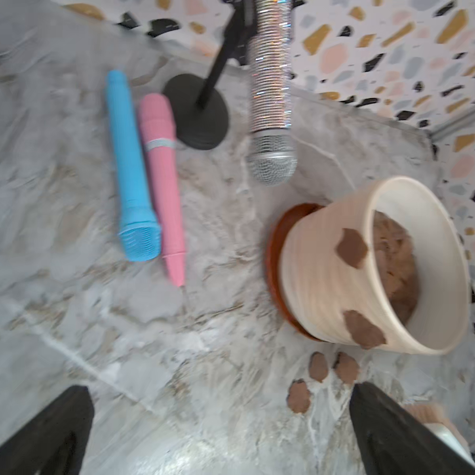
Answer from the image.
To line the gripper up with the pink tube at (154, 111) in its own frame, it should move 8.6 centimeters left and 7.9 centimeters up.
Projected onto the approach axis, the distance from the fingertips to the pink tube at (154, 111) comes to 31.4 centimeters.
